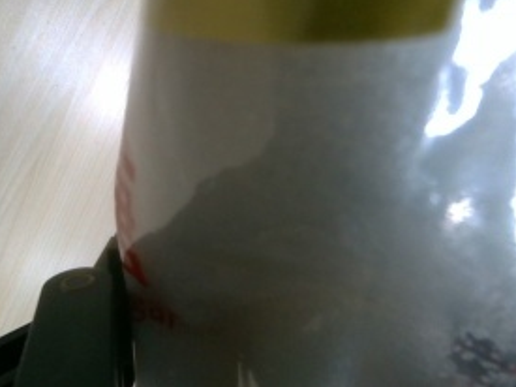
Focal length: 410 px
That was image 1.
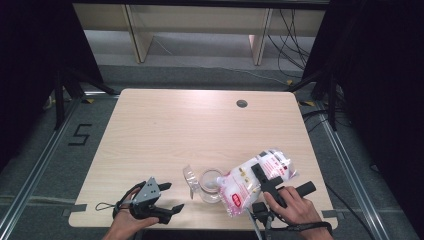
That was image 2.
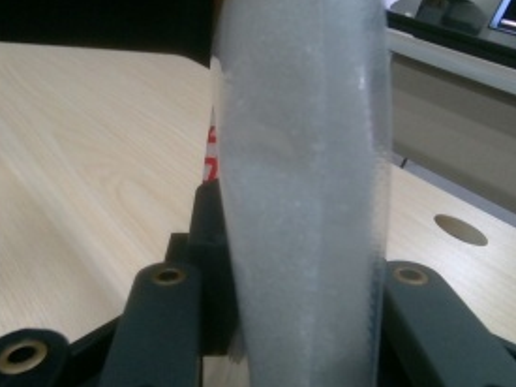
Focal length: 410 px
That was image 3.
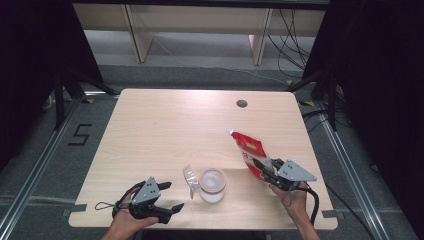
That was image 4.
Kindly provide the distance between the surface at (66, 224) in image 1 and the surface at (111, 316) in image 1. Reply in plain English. The surface at (111, 316) in image 1 lies at a distance from the surface at (66, 224) in image 1 of about 33.7 centimetres.
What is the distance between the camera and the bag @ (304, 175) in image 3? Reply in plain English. By my estimate, the bag @ (304, 175) in image 3 is 6.3 centimetres from the camera.
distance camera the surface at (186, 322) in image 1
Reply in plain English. Measured from the camera, the surface at (186, 322) in image 1 is 7.3 centimetres away.
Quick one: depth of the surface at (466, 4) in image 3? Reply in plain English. From where the picture was taken, the surface at (466, 4) in image 3 is about 221.1 centimetres away.
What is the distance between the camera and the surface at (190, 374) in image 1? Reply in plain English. The surface at (190, 374) in image 1 has a depth from the camera of 7.0 centimetres.
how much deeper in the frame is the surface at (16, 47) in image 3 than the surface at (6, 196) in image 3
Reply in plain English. From the viewpoint, the surface at (16, 47) in image 3 is farther than the surface at (6, 196) in image 3 by approximately 26.1 centimetres.
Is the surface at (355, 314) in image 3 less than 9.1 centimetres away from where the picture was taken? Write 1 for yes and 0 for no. 1
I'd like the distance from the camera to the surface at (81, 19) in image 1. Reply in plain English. From the lens, the surface at (81, 19) in image 1 is about 24.6 centimetres away.
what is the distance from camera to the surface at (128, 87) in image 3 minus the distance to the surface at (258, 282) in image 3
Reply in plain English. The depth offset of the surface at (128, 87) in image 3 relative to the surface at (258, 282) in image 3 is 43.1 centimetres.
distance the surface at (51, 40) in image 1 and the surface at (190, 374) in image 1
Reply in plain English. The straight-line distance between the surface at (51, 40) in image 1 and the surface at (190, 374) in image 1 is 22.8 centimetres.
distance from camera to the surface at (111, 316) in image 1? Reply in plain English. The surface at (111, 316) in image 1 appears at a camera distance of 6.3 centimetres.
